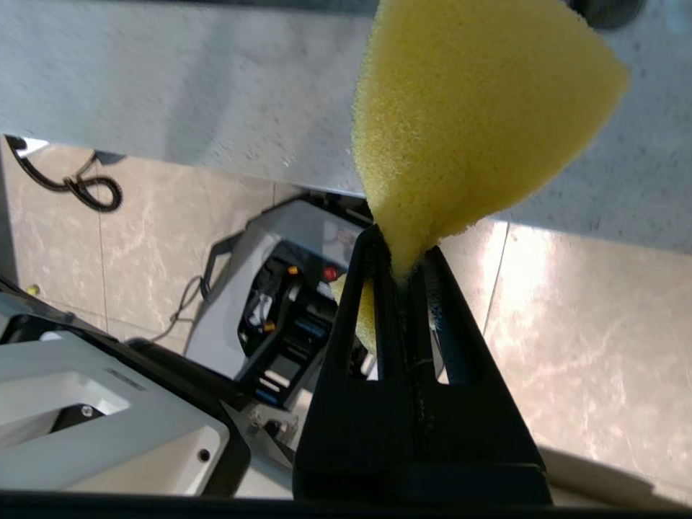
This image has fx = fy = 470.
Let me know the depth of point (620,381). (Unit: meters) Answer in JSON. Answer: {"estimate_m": 1.048}
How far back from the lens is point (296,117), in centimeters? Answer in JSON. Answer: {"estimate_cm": 28.4}
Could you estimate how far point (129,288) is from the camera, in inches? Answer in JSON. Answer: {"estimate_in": 58.2}
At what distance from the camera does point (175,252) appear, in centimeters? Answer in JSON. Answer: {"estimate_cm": 138.4}
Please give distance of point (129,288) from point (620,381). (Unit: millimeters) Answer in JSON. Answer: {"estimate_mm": 1395}
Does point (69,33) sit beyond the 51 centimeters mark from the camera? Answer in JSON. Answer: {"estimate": false}
